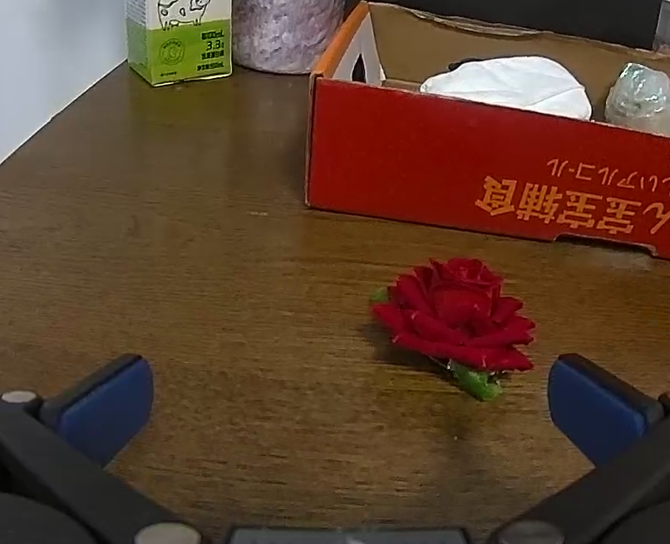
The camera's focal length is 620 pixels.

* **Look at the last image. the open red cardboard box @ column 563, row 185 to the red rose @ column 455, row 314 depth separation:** 8 cm
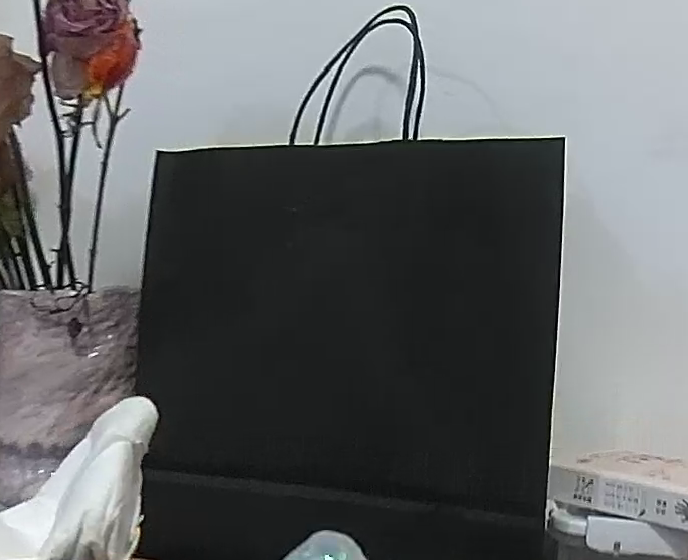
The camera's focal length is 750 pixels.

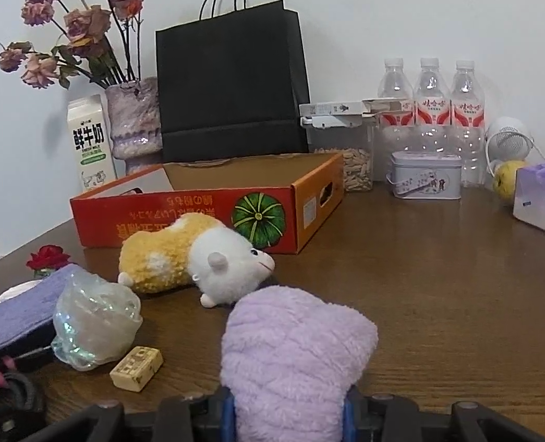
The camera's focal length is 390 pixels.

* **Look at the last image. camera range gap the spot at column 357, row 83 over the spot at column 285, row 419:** 56 cm
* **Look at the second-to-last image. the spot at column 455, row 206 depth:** 39 cm
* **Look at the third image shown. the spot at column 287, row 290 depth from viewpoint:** 13 cm
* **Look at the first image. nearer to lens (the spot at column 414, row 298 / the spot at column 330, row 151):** The spot at column 414, row 298
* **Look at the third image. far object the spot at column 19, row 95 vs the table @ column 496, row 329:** The spot at column 19, row 95
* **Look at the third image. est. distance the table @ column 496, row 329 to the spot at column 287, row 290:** 18 cm
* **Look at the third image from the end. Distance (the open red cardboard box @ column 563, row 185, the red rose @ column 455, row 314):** 12 cm
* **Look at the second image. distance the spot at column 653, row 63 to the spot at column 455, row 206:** 21 cm
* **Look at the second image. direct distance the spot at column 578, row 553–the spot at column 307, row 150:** 28 cm
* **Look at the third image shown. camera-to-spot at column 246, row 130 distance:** 63 cm
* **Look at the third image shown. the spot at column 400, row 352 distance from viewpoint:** 22 cm
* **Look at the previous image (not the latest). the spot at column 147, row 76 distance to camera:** 58 cm
